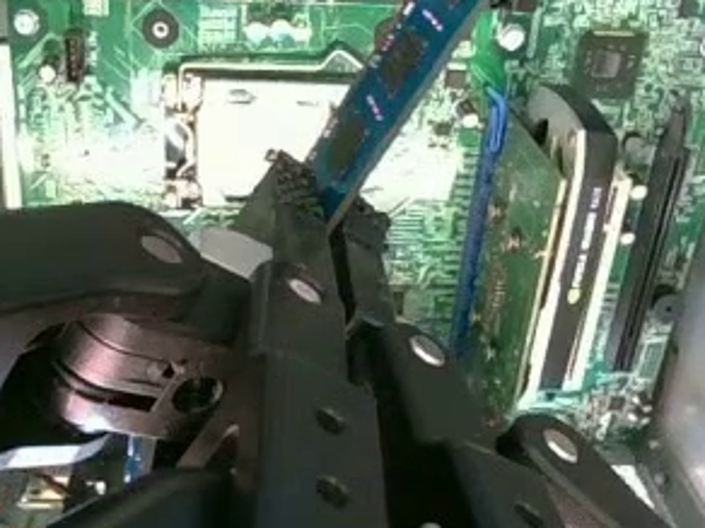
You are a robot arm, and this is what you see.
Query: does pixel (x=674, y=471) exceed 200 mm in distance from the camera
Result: yes
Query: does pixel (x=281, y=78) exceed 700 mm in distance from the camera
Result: no
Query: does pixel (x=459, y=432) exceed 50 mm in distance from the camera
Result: yes
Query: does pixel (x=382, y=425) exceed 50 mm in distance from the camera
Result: yes
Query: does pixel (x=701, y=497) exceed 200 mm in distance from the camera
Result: yes
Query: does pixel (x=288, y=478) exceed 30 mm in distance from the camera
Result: yes
